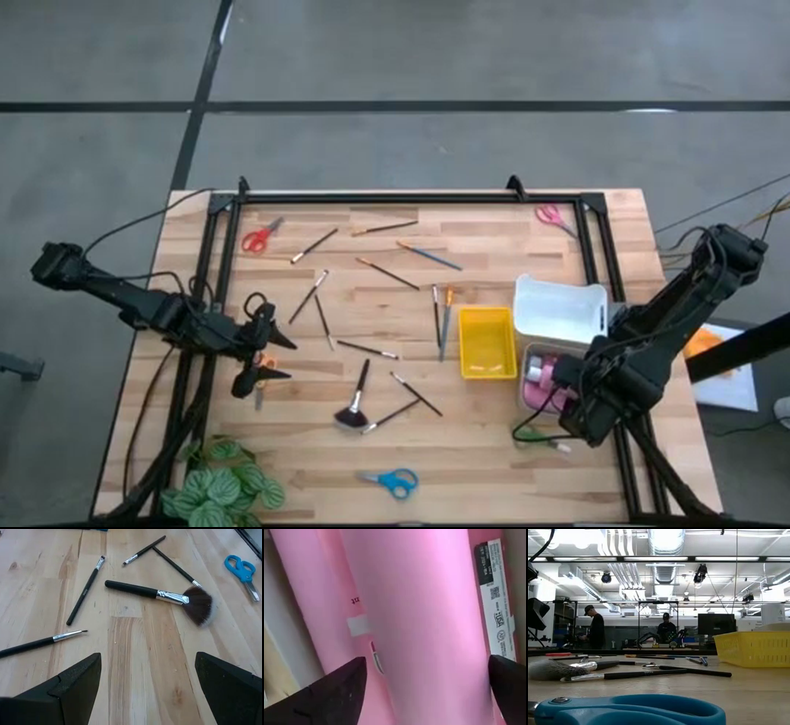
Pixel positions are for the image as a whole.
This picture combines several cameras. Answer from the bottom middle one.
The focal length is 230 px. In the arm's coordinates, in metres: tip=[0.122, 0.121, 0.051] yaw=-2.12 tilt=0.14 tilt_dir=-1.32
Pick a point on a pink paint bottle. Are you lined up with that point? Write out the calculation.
Pink paint bottle: at (426, 610)
Spot straight below the gripper: (434, 670)
Offset right in the image ≈ -0.006 m
Offset up in the image ≈ 0.031 m
Image right, in the arm's axes = (cos(yaw), sin(yaw)) = (cos(-2.12), sin(-2.12)) = (-0.522, -0.853)
Image up, in the arm's axes = (-sin(yaw), cos(yaw)) = (0.853, -0.522)
Move = offset right * image right + offset up * image up = -0.006 * (-0.522, -0.853) + 0.031 * (0.853, -0.522) = (0.030, -0.011) m
Target = tip + move = (0.122, 0.121) + (0.030, -0.011) = (0.152, 0.110) m
Distance to move = sqrt(0.030^2 + (-0.011)^2) = 0.032 m
Lined up (within 0.02 m)? 0.032 >= 0.02, so no
